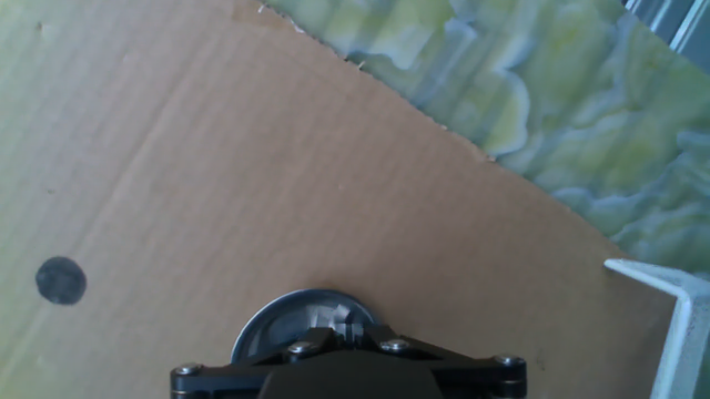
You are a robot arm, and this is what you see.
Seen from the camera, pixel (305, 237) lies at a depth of 10 in.
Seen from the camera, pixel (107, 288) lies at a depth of 9 in.
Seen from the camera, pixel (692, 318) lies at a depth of 9 in.
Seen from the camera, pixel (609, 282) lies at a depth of 12 in.
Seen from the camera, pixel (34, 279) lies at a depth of 9 in.
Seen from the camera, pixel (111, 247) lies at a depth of 9 in.
